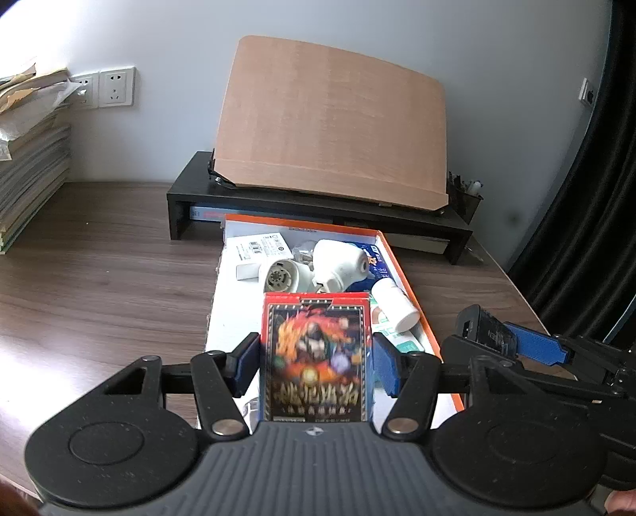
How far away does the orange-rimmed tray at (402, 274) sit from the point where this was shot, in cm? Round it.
37 cm or so.

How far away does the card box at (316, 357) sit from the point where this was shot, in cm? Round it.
14 cm or so.

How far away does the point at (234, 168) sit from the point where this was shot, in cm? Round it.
39 cm or so.

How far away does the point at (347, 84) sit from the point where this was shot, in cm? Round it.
43 cm or so.

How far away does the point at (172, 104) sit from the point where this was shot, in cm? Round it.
46 cm or so.

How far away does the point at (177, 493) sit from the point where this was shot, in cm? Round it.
4 cm or so.

